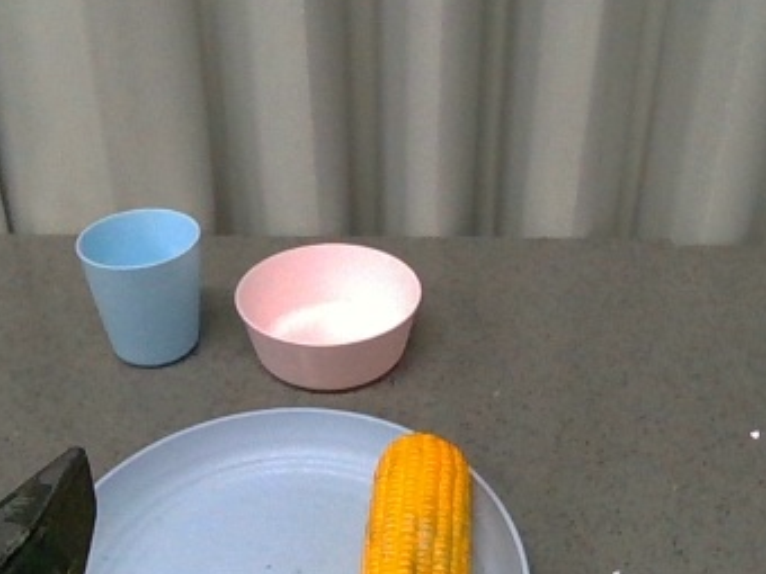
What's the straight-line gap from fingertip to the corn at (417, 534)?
312 millimeters
